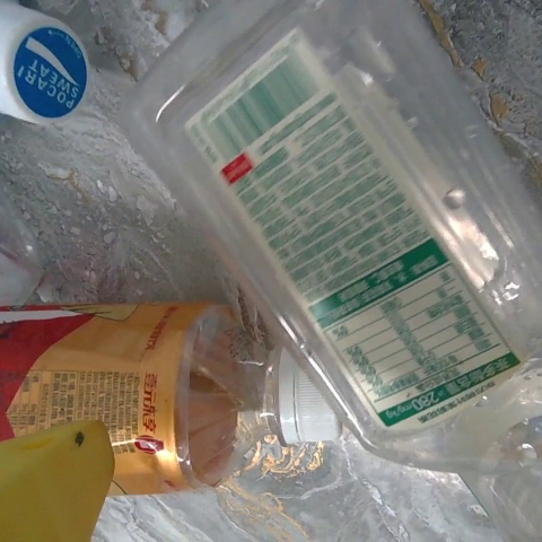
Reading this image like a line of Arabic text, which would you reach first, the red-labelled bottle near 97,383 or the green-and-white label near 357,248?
the green-and-white label
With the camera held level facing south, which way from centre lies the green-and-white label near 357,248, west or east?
west
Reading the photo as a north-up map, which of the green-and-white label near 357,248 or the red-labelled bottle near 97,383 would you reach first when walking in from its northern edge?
the green-and-white label
